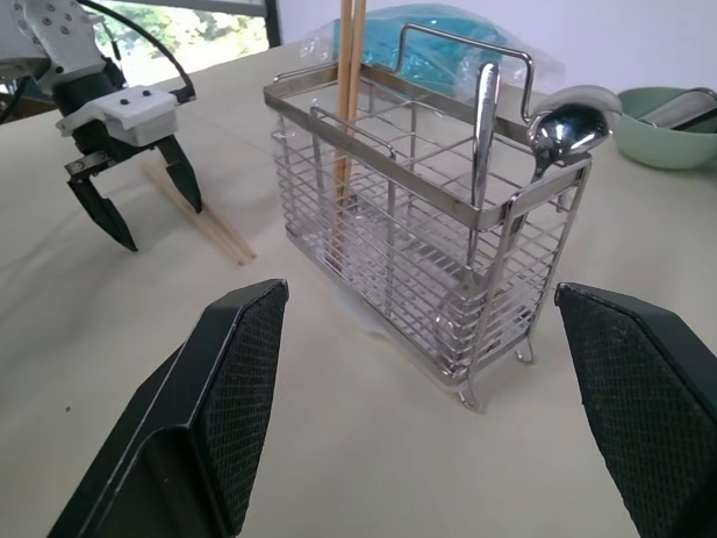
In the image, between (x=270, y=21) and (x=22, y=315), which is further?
(x=270, y=21)

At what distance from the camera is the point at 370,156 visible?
229 mm

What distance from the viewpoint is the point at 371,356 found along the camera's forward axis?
304 mm

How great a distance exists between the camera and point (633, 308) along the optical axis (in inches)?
3.05

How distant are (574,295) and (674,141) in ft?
1.567

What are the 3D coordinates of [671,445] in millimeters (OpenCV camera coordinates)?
(44, 25, 64)

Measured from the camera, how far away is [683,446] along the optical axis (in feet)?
0.201

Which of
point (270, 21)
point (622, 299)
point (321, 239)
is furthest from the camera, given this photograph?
point (270, 21)

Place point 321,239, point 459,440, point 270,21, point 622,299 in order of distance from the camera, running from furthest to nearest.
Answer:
point 270,21
point 321,239
point 459,440
point 622,299

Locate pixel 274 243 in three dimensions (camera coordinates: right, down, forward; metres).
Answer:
(-0.073, -0.022, 0.400)

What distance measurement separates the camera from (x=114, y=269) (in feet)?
1.236

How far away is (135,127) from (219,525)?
33.9 cm

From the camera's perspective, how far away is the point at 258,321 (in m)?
0.081

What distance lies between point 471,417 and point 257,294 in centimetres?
21.7

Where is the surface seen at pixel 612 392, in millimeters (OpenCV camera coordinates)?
(43, 21, 78)

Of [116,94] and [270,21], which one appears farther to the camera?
[270,21]

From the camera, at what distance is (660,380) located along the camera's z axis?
0.066 metres

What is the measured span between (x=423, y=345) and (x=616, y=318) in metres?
0.230

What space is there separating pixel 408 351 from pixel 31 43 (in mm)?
342

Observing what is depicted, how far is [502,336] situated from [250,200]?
27.8 centimetres

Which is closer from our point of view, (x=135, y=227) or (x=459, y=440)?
(x=459, y=440)

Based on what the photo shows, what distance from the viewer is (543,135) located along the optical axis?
227 millimetres

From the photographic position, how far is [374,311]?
0.325 m
